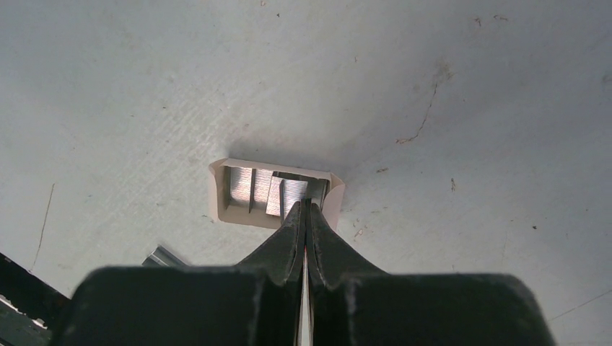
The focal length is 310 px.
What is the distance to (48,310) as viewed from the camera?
0.721 ft

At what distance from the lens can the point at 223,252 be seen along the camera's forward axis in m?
0.186

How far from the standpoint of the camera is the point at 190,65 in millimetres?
143

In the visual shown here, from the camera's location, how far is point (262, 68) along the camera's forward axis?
5.58 inches

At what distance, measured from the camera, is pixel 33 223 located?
0.187 m

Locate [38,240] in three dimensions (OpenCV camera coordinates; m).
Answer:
(-0.168, 0.042, 0.192)

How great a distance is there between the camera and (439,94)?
14.1 centimetres

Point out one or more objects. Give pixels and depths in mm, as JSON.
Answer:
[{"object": "white tray", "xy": [216, 194], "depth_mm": 154}]

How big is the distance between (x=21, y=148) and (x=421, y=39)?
0.691 ft

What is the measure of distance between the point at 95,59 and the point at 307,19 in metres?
0.101

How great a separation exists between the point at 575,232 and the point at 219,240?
19.7 cm

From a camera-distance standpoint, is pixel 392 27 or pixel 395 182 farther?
pixel 395 182

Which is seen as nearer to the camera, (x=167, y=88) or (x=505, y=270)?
(x=167, y=88)

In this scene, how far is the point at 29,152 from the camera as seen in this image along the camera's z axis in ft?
0.547

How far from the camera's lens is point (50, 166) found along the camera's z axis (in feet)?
0.556

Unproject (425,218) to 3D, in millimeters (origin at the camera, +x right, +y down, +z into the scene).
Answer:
(63, 24, 168)

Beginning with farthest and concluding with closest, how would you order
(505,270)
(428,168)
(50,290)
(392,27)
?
(50,290), (505,270), (428,168), (392,27)

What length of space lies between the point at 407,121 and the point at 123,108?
0.455 ft
